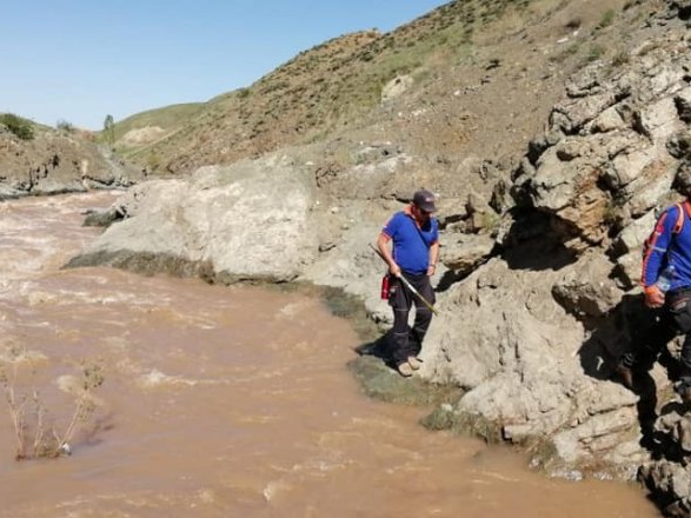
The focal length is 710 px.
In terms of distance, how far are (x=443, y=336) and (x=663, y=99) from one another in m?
3.37

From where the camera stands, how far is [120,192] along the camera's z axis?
3163 centimetres

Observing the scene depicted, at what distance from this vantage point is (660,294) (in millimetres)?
5217

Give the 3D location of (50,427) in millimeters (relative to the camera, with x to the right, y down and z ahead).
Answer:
(-2446, 1399, 5911)

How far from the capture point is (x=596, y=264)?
6845 millimetres

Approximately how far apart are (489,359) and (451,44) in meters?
32.1

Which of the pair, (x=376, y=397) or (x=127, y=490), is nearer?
(x=127, y=490)

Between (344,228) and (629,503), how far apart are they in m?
8.62

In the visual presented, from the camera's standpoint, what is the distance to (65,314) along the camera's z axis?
9734 mm

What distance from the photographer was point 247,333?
940 cm

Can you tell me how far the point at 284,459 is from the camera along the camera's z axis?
18.1 ft

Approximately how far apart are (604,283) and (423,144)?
387 inches

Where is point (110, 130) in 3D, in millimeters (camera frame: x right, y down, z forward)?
(-25058, -13727, 75909)

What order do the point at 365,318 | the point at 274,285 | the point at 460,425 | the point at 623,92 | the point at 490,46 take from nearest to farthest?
1. the point at 460,425
2. the point at 623,92
3. the point at 365,318
4. the point at 274,285
5. the point at 490,46

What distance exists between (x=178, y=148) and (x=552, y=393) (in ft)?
158

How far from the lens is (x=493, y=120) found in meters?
15.8

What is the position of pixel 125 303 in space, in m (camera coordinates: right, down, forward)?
(-3.26, 0.65, 10.55)

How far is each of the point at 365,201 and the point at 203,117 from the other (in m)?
47.0

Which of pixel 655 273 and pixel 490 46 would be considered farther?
pixel 490 46

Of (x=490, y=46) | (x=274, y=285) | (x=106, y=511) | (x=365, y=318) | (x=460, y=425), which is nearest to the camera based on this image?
(x=106, y=511)

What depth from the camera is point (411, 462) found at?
557 cm

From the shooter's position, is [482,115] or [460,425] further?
[482,115]

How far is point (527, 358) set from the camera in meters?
6.57
